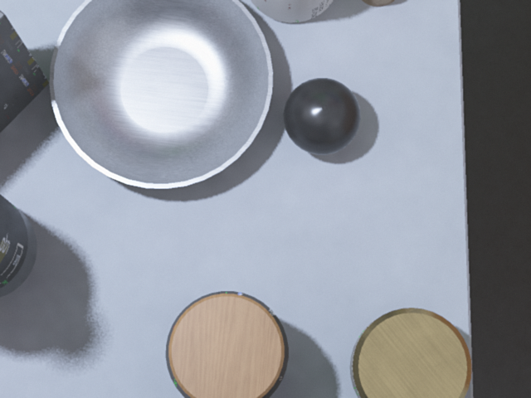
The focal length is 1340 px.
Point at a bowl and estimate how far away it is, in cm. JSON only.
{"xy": [161, 87], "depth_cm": 100.7}
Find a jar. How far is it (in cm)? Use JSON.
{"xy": [226, 348], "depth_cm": 88.2}
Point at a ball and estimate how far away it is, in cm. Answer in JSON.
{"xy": [322, 116], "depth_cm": 95.1}
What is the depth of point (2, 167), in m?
1.001
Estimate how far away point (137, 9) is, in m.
1.004
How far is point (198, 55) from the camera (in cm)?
101.1
